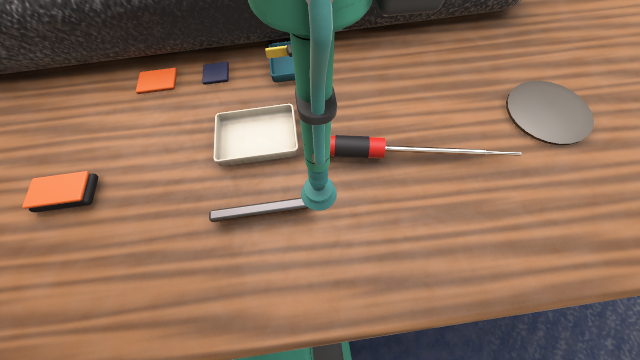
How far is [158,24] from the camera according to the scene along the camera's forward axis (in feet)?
1.52

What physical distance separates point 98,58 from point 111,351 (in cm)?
53.6

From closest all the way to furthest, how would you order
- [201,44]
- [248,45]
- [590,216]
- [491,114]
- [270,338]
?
[270,338], [590,216], [491,114], [201,44], [248,45]

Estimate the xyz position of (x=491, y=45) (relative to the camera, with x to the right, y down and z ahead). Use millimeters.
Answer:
(359, -281, 527)

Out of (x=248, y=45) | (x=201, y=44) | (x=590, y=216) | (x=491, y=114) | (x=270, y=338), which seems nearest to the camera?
(x=270, y=338)

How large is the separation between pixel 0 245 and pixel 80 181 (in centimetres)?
14.9

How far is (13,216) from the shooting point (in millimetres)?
408

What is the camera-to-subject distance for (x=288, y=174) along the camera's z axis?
0.42 meters

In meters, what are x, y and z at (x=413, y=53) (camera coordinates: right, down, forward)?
(0.195, -0.264, 0.525)

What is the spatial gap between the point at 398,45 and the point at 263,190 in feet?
1.37

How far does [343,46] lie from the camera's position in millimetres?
541

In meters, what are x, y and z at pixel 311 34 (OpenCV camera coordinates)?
(-0.002, -0.041, 0.071)

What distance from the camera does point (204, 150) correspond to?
1.464 feet

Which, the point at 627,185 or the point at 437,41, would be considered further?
the point at 437,41

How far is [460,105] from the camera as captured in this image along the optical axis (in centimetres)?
46.7

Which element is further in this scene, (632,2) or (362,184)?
(632,2)

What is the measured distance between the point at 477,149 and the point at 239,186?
0.39 m

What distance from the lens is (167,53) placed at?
0.55 m

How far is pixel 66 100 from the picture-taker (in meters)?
0.51

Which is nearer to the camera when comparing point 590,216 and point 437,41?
point 590,216

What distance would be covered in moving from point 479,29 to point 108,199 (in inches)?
31.23

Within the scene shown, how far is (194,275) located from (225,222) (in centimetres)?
8.4

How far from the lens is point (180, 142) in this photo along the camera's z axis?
0.46m
